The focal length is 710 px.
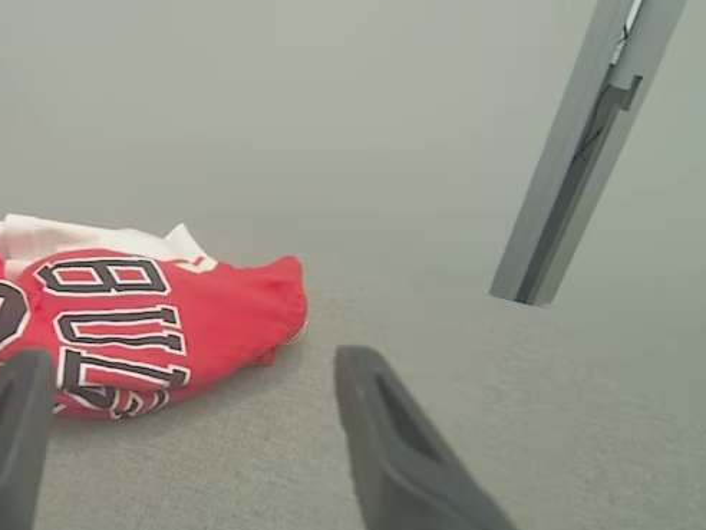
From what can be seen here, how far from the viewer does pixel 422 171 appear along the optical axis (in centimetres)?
80.7

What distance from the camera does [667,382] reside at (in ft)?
1.514

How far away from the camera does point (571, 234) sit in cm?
84.0

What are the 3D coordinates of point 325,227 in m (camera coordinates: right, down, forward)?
(-0.037, -0.043, 0.847)

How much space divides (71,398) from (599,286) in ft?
2.269

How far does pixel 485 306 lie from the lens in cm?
51.1

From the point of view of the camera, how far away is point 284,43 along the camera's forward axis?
756 mm

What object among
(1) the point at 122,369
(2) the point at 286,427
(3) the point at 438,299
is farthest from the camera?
(3) the point at 438,299

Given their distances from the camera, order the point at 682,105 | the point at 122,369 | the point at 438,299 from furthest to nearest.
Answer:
1. the point at 682,105
2. the point at 438,299
3. the point at 122,369

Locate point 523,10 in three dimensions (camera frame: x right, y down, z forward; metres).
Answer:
(0.157, -0.242, 0.727)

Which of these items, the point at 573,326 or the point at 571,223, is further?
the point at 571,223

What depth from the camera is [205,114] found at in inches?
31.34

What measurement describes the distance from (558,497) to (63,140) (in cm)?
70.4

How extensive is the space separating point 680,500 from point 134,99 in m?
0.664

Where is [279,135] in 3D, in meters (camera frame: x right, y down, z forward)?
(-0.085, -0.144, 0.800)

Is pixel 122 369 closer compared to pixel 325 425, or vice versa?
pixel 122 369

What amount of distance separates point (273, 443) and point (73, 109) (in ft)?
2.046

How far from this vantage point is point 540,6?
723 millimetres

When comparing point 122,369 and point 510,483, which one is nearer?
point 122,369

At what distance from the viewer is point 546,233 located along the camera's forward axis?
2.782 ft

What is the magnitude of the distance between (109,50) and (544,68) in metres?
0.459

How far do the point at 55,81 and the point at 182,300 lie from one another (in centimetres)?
58.0

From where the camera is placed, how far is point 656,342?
19.89 inches
